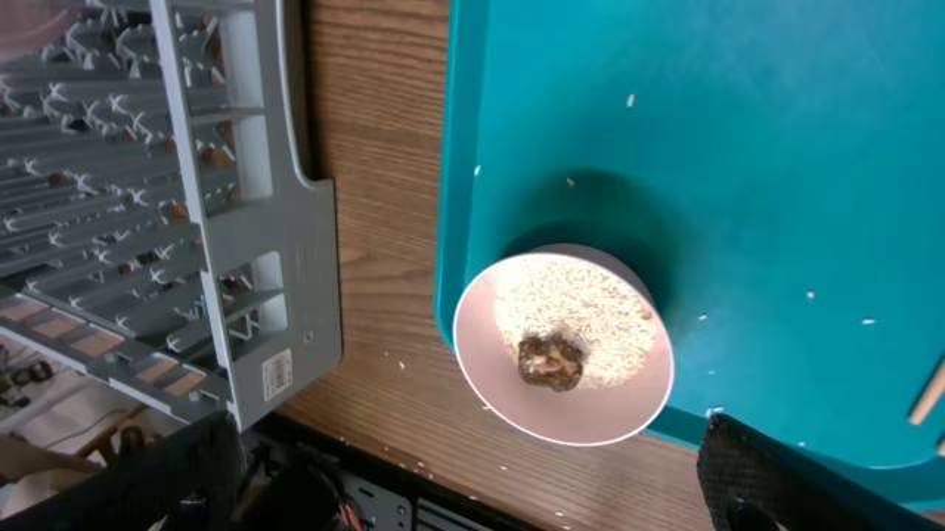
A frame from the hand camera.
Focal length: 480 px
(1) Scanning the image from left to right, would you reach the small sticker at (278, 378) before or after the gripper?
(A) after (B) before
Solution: B
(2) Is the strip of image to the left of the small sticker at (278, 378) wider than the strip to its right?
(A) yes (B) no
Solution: B
